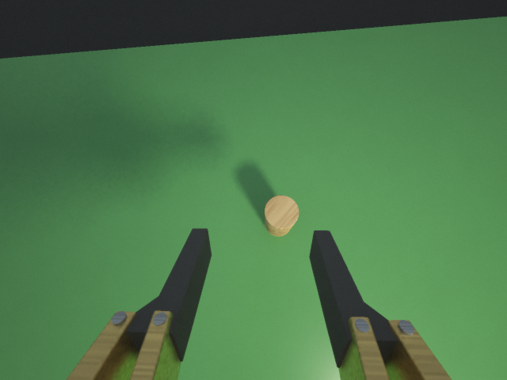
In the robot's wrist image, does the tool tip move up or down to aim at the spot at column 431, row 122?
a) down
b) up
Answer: b) up
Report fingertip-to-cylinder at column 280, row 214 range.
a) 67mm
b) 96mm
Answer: b) 96mm
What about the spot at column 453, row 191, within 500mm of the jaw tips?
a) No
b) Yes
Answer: b) Yes
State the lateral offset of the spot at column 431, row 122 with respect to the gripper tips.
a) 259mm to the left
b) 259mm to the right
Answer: b) 259mm to the right
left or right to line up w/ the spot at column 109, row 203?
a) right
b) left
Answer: b) left
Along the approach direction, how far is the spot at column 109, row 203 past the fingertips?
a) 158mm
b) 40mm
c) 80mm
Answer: a) 158mm
